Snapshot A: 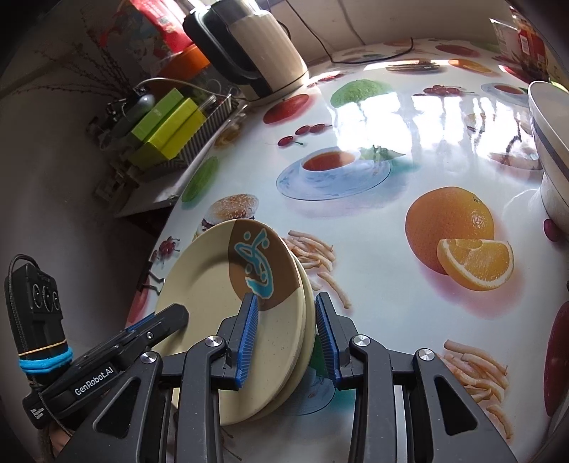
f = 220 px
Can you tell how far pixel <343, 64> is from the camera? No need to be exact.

311 mm

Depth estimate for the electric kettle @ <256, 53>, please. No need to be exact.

266 mm

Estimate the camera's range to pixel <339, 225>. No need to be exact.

153 mm

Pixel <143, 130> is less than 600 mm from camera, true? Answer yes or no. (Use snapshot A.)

Yes

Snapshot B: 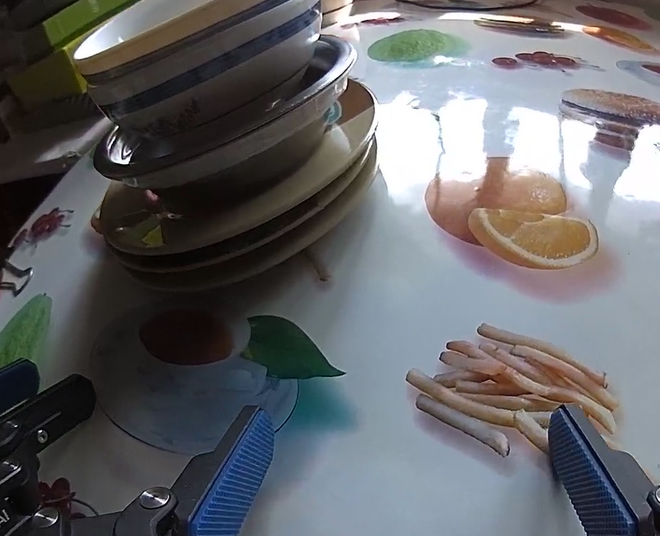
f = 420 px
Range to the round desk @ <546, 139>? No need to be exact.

199 mm

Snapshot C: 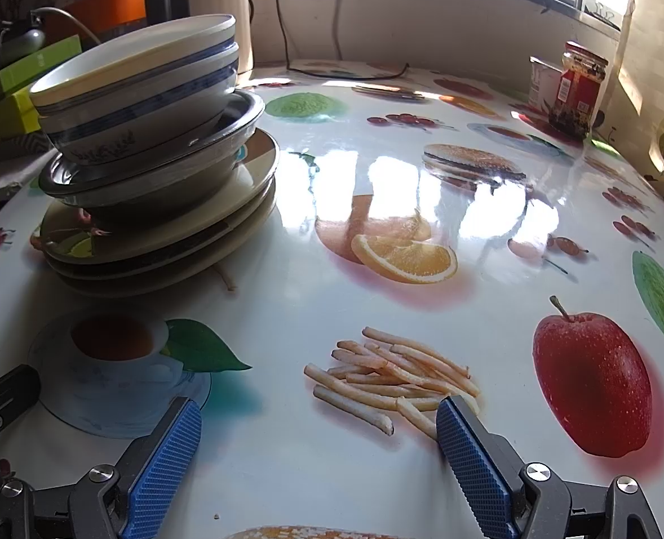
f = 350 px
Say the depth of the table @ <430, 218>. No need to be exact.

199 mm

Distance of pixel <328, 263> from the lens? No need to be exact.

169 mm

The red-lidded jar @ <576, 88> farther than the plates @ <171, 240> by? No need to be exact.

195 mm

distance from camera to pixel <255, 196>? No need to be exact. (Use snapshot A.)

221 mm

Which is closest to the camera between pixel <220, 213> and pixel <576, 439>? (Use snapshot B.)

Pixel <576, 439>

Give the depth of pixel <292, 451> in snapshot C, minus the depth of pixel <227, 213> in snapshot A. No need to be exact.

-129 mm

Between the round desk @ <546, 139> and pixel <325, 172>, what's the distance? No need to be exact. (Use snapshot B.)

128 mm

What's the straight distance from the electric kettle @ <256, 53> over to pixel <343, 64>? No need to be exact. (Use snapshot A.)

170 mm

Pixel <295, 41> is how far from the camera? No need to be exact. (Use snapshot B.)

143 mm

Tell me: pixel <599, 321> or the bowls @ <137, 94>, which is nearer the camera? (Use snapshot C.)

The bowls @ <137, 94>

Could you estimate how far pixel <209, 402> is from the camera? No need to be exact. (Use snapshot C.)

116 mm

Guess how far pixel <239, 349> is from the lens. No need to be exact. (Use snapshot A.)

75 mm

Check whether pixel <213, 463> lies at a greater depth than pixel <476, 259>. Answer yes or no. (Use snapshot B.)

No

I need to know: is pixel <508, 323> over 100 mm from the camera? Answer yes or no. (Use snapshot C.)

Yes

